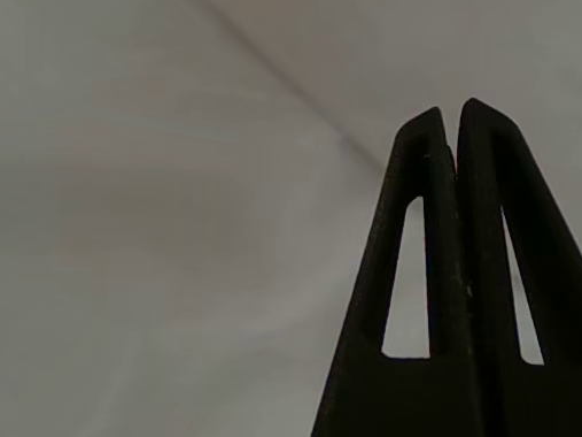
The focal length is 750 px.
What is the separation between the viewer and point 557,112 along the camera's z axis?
0.172m

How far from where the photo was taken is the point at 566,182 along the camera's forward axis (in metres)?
0.181

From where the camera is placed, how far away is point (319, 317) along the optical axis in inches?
7.24

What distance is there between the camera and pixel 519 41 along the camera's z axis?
16.9 cm

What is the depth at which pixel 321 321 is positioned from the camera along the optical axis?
184 millimetres

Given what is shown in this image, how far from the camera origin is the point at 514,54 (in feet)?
0.554

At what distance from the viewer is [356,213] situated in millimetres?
191
